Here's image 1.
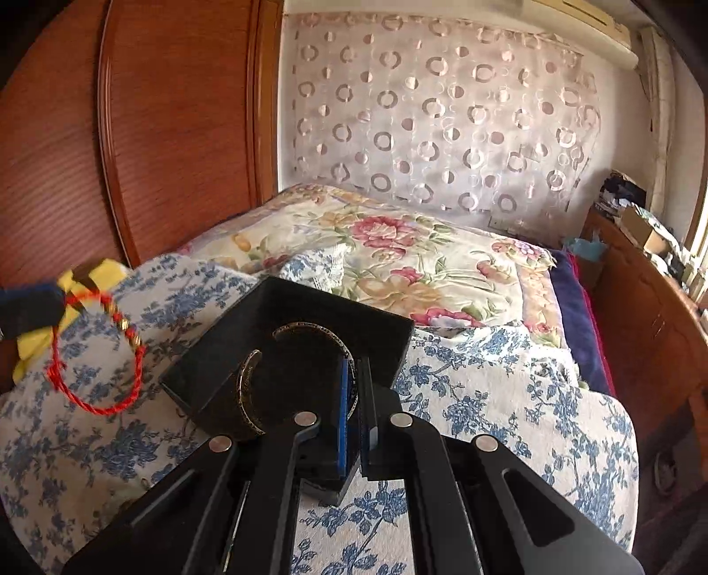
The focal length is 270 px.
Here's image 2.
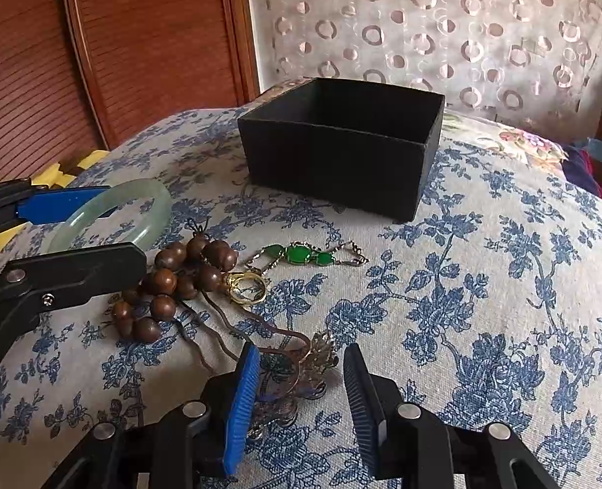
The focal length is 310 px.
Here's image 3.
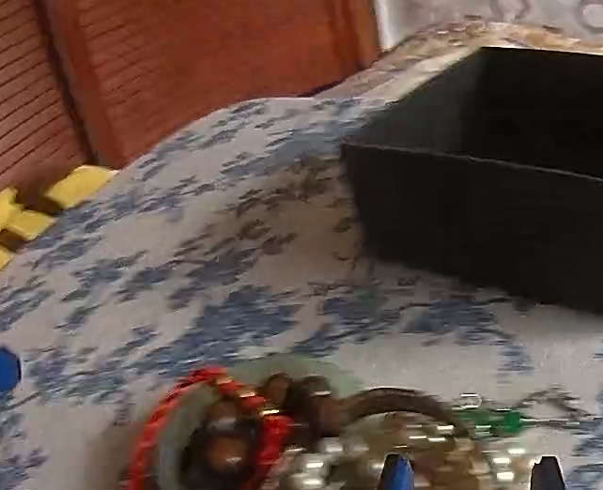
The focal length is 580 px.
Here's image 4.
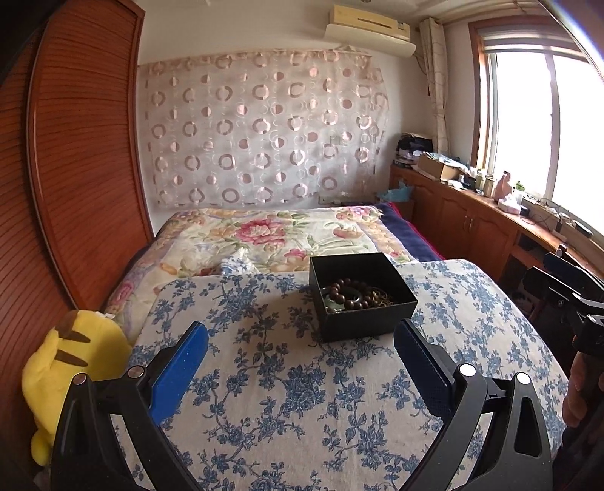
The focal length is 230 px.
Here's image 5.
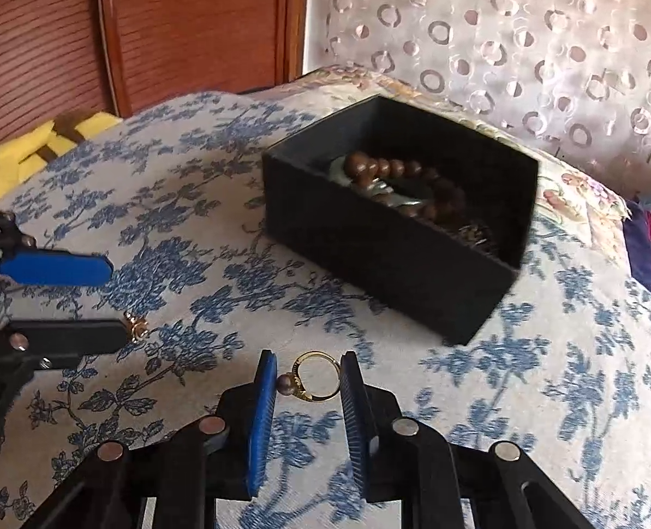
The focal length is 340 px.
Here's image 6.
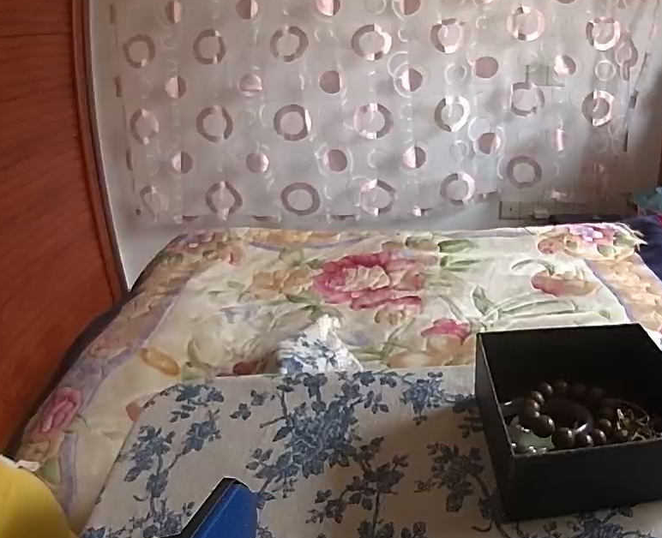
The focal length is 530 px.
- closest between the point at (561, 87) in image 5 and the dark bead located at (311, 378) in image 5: the dark bead located at (311, 378) in image 5
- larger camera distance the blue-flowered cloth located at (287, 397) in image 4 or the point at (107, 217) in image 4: the point at (107, 217) in image 4
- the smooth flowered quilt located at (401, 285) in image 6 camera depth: 1.22 m
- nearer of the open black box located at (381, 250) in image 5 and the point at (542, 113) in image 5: the open black box located at (381, 250) in image 5
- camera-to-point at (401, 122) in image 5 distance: 0.23 m
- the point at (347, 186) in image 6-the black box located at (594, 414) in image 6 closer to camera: the black box located at (594, 414) in image 6
